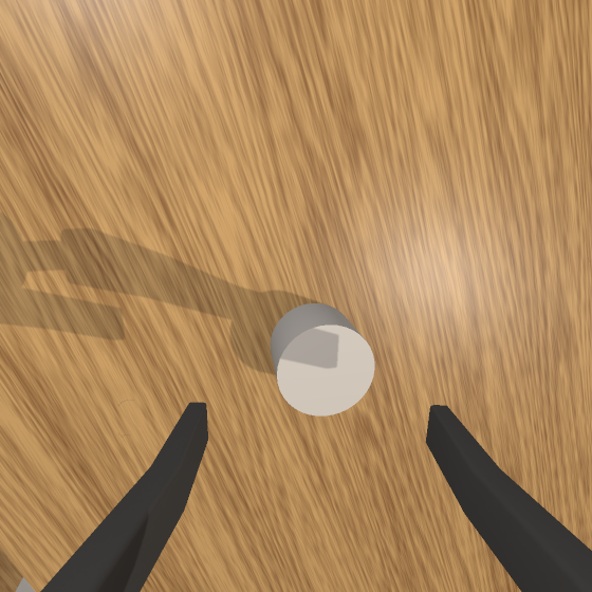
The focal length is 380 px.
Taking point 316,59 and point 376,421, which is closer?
point 316,59

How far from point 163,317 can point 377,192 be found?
0.12 m

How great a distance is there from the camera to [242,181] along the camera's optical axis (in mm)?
165

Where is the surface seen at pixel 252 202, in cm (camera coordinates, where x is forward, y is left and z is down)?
(16.8, 2.0, -4.2)

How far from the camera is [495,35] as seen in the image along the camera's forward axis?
165 millimetres

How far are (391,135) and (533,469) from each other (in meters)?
0.22

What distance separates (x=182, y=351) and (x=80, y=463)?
0.08 meters

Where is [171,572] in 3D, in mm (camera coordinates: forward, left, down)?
(217, 71, 158)

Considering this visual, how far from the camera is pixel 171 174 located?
0.16 meters

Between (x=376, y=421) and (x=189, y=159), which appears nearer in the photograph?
(x=189, y=159)

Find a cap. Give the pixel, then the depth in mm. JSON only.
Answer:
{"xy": [320, 359], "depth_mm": 159}

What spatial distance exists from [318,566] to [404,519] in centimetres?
6.0

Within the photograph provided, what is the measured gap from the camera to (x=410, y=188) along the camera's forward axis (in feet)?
0.58

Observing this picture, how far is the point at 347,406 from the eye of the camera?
0.550ft

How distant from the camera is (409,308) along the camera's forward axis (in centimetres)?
19.4

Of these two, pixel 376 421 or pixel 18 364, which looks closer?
pixel 18 364

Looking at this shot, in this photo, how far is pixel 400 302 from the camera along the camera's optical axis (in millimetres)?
193

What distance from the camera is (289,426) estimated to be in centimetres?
20.2
